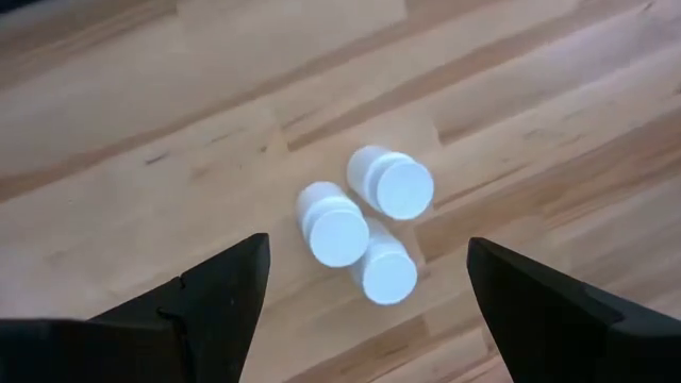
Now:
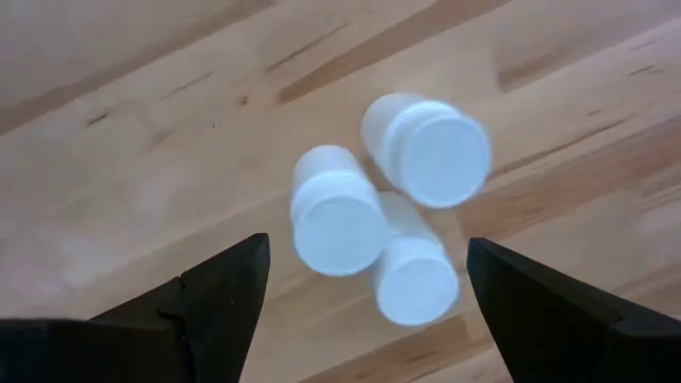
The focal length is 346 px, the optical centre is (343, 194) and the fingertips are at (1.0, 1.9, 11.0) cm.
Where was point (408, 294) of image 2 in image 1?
[385, 278]
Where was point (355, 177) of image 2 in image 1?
[345, 200]
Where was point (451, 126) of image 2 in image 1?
[410, 167]
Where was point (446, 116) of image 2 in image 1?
[406, 161]
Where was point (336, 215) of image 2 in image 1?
[337, 224]
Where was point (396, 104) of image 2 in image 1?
[373, 153]
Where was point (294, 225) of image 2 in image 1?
[309, 231]
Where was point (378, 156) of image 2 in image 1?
[360, 188]
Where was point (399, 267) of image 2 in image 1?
[379, 259]
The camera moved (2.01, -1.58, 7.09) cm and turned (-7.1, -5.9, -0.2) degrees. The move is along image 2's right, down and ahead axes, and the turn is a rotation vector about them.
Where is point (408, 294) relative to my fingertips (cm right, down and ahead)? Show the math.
Same point in image 1: (385, 278)
Lens distortion: small
Without the rotation = (385, 278) rotated by (7.1, 5.9, 0.2) degrees = (420, 235)
Disparity in y = 235 - 294 = -59 px
Pixels from centre = 235 - 194 = 41 px
Depth = (focal length × move down - pixels from centre × move ahead) / disparity = (346 × (-1.58) - 41 × 7.09) / (-59) = (-546.68 - 290.69) / (-59) = -837.37 / (-59) = 14.2 cm
Right of the camera = (x - centre x) × depth / focal length = (408 - 343) × 14.2 / 346 = 2.7 cm
Down from the camera = (y - centre y) × depth / focal length = (294 - 194) × 14.2 / 346 = 4.1 cm
Offset = (right, down, depth) - fingertips = (2.7, 4.1, 14.2) - (1.0, 1.9, 11.0) = (1.7, 2.2, 3.2) cm
Is that point where the fingertips would close? no
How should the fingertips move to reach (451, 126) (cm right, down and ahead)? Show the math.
Same point in image 1: (410, 167)
Lens distortion: small
Without the rotation = (410, 167) rotated by (7.1, 5.9, 0.2) degrees = (450, 122)
Disparity in y = 122 - 126 = -4 px, too small to triangulate
Depth by eye ≈ 12.2 cm
Right of the camera = (x - centre x) × depth / focal length = (451 - 343) × 12.2 / 346 = 3.8 cm
Down from the camera = (y - centre y) × depth / focal length = (126 - 194) × 12.2 / 346 = -2.4 cm
Offset = (right, down, depth) - fingertips = (3.8, -2.4, 12.2) - (1.0, 1.9, 11.0) = (2.8, -4.3, 1.2) cm
Is that point where the fingertips would close? no
